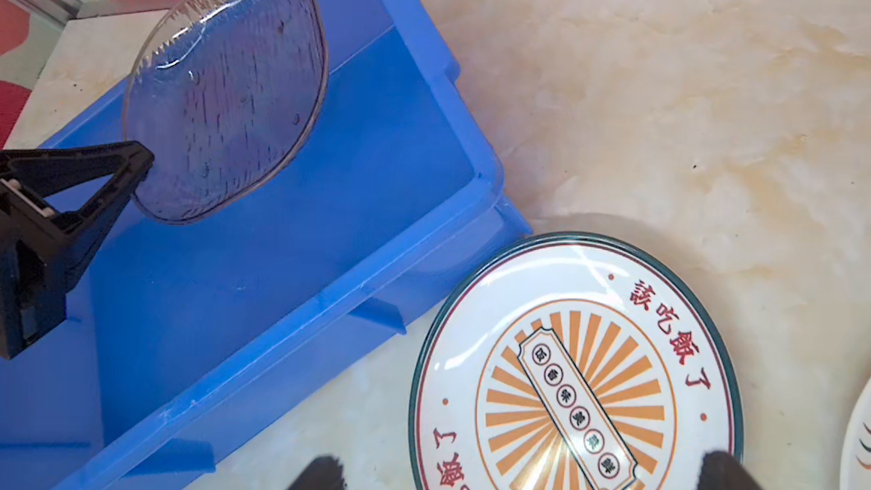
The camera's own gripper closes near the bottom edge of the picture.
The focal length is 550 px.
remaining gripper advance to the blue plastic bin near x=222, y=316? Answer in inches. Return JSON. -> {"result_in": 9.8}
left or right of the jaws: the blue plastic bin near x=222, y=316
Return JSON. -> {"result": "left"}
